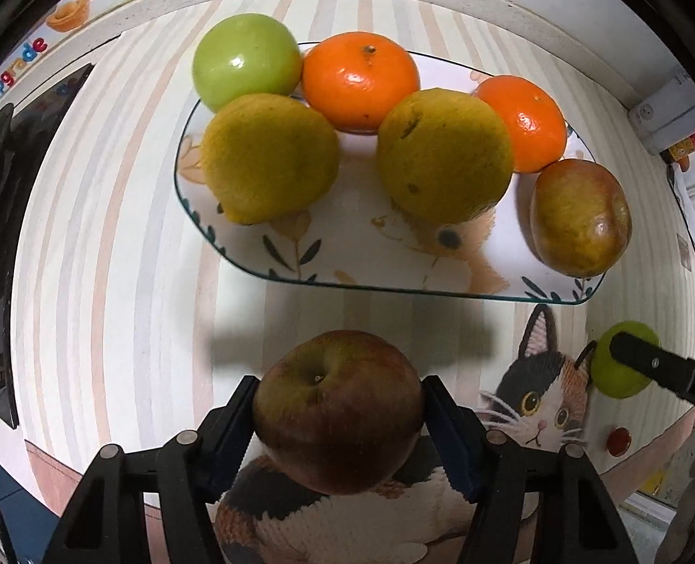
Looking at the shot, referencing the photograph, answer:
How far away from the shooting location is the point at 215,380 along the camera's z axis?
0.437 ft

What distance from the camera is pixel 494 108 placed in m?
0.122

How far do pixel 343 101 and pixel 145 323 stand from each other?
0.515 ft

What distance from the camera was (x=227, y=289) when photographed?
0.141m

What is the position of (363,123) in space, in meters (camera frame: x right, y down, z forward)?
(0.008, -0.080, 0.129)

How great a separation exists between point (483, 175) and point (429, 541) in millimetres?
213

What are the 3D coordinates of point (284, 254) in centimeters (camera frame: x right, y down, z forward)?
(-2.8, -1.2, 12.6)

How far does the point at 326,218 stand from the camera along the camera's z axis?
14.1 cm

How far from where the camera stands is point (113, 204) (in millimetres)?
141

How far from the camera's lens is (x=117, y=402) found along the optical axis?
0.124 meters

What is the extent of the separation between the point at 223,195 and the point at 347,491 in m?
0.116

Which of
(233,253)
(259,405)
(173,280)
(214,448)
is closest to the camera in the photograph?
(214,448)

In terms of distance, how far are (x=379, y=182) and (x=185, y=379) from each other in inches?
5.89

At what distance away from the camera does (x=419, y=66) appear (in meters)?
0.148

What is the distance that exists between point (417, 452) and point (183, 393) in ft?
0.438

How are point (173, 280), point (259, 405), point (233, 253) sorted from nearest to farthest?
point (259, 405) < point (233, 253) < point (173, 280)

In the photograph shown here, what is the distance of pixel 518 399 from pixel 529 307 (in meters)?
0.058

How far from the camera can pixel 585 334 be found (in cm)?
15.6

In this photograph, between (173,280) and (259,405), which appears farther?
(173,280)

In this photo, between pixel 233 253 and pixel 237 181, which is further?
pixel 233 253

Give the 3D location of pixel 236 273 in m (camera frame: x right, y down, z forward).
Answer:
(-0.057, -0.005, 0.142)

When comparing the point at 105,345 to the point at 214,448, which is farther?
the point at 105,345

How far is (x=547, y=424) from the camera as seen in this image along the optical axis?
0.145 metres
